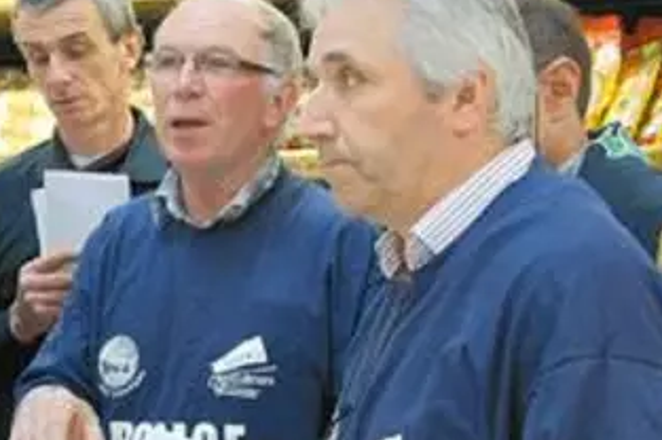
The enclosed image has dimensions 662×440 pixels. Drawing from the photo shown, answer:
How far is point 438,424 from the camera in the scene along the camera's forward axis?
146 centimetres

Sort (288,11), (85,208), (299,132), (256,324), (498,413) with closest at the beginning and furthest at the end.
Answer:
(498,413) → (299,132) → (256,324) → (85,208) → (288,11)

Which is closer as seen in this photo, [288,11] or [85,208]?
[85,208]

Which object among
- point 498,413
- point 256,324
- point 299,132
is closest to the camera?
point 498,413

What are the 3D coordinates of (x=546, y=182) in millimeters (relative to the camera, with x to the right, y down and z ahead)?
(207, -36, 1564)

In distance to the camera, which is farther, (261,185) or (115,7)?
(115,7)

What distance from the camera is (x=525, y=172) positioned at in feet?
5.20

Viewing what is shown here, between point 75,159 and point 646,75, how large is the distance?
3.99 ft

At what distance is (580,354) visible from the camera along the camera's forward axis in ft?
4.55

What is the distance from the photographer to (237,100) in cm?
232

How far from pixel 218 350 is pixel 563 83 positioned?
62 cm

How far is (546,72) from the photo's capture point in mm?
2277

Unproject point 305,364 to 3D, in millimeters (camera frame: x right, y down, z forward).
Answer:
(-35, 198, 2174)

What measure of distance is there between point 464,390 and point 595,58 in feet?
6.72

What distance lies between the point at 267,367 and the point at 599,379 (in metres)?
0.86

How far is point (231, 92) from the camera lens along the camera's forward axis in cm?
232

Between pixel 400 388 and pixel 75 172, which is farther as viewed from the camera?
pixel 75 172

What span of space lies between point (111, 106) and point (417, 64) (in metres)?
1.47

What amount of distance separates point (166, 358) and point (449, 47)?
848 millimetres

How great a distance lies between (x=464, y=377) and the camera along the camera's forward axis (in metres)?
1.45

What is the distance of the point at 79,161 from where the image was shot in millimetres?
2980

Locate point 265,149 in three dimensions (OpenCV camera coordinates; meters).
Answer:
(-0.10, -0.10, 2.35)

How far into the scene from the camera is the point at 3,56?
4.72 metres
